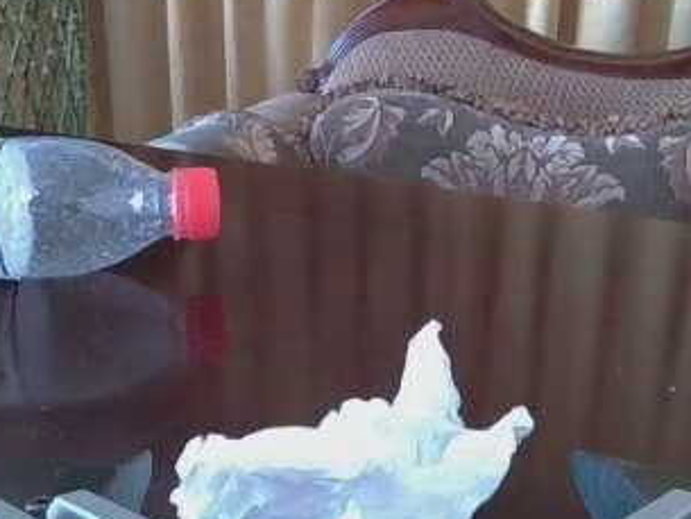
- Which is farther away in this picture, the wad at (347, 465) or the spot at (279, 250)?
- That's the spot at (279, 250).
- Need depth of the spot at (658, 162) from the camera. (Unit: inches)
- Estimated at 53.0 inches.
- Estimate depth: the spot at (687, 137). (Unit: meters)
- About 1.347 meters.
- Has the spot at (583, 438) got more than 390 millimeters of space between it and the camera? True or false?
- false
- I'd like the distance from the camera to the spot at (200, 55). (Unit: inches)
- It's 100.3 inches away.
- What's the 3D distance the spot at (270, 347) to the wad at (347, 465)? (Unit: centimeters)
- Straight line: 11.9 centimeters.
